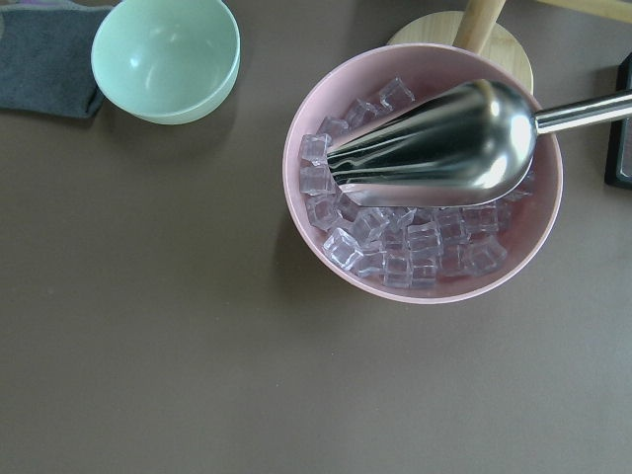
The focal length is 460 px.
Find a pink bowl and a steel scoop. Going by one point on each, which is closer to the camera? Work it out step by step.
Pink bowl: at (431, 68), depth ≈ 36.5 cm
Steel scoop: at (459, 150), depth ≈ 31.6 cm
Comparison: 31.6 < 36.5
Answer: steel scoop
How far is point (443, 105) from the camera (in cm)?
32.5
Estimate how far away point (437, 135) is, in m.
0.322
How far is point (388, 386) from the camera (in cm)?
38.4
